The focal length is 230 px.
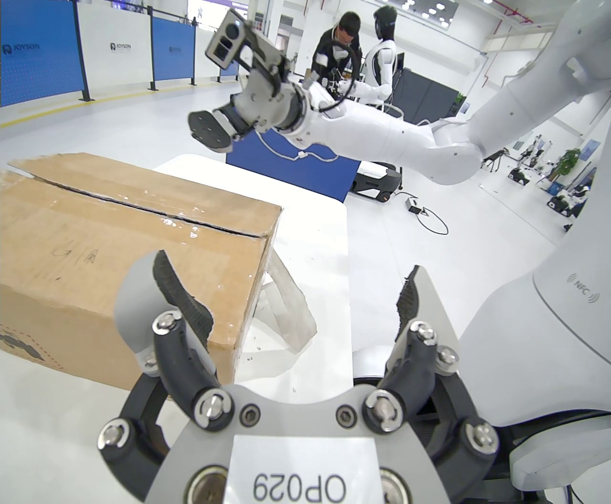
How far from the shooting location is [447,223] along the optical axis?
2694 mm

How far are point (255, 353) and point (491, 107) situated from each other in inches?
22.38

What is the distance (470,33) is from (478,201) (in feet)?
14.930

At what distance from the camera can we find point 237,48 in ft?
0.951

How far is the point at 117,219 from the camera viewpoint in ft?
0.767

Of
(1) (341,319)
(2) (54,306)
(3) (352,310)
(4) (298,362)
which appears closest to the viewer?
(2) (54,306)

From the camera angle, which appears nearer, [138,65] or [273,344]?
[273,344]

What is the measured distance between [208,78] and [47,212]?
6614 mm

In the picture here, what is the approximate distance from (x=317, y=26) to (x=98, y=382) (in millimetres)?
7122

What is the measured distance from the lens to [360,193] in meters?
2.653

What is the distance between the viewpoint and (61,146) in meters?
1.782

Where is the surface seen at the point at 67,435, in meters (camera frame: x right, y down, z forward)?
(-0.239, 0.185, 0.209)

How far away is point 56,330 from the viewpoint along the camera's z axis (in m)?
0.182

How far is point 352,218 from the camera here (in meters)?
2.182

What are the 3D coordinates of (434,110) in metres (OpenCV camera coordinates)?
(3.185, -3.413, 5.070)

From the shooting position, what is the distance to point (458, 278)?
6.174ft

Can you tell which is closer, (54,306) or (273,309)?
(54,306)

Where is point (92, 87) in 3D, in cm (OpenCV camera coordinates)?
(-261.4, -218.0, 267.1)

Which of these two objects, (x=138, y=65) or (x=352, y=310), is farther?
(x=138, y=65)

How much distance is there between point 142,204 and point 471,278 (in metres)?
2.401

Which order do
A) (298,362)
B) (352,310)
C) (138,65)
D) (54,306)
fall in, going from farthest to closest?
(138,65) → (352,310) → (298,362) → (54,306)

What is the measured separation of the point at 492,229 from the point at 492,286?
1.481 meters

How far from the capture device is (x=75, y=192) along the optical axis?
0.242 meters
